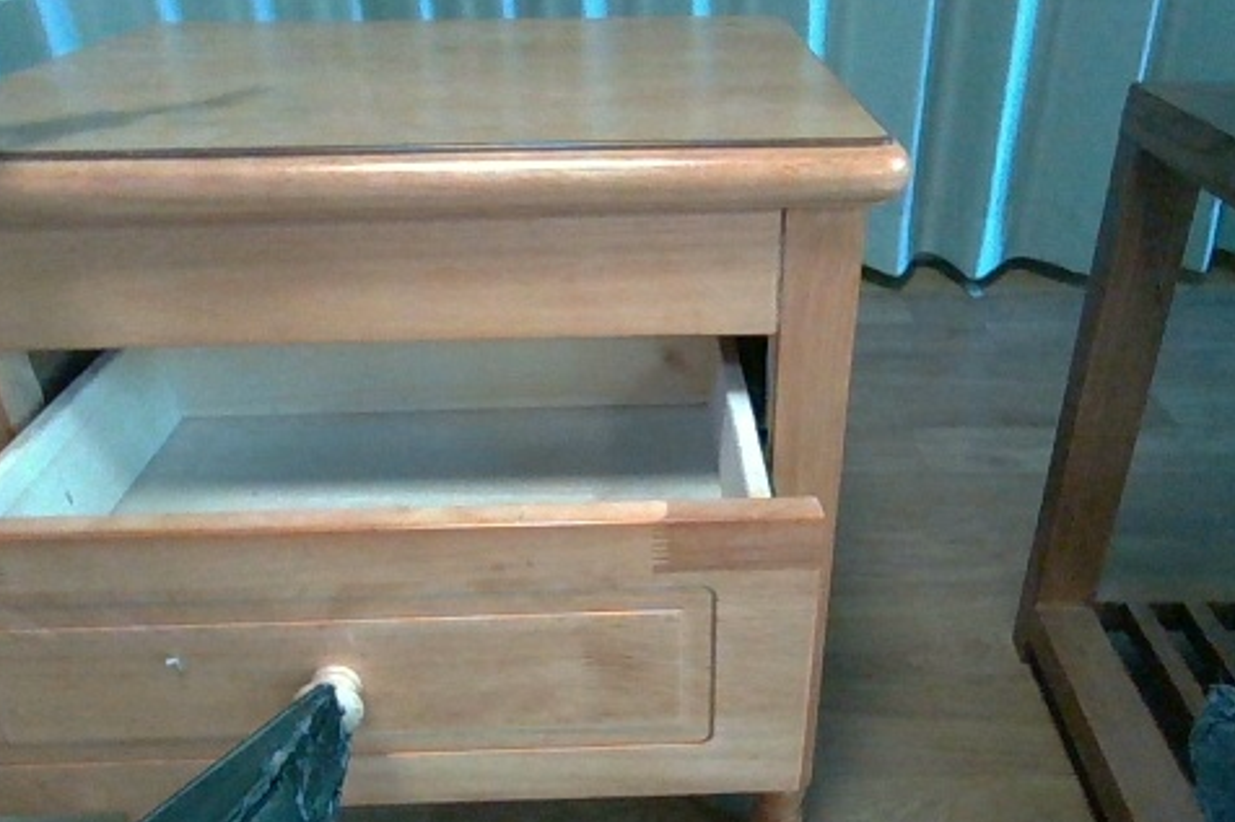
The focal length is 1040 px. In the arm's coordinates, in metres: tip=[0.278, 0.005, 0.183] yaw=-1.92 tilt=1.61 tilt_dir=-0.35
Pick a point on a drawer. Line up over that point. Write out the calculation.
Drawer: pixel (535, 532)
Going straight down, the gripper lands: below the image
Gap right in the image ~ -0.057 m
Gap up in the image ~ 0.237 m
Image right, in the arm's axes = (cos(yaw), sin(yaw)) = (cos(-1.92), sin(-1.92)) = (-0.342, -0.940)
Image up, in the arm's axes = (-sin(yaw), cos(yaw)) = (0.940, -0.342)
Move = gap right * image right + gap up * image up = -0.057 * (-0.342, -0.940) + 0.237 * (0.940, -0.342) = (0.242, -0.027) m
Goal = tip + move = (0.278, 0.005) + (0.242, -0.027) = (0.520, -0.022) m
Distance to move = sqrt(0.242**2 + (-0.027)**2) = 0.244 m
Lined up before the move (within 0.02 m)? 0.244 >= 0.02, so no
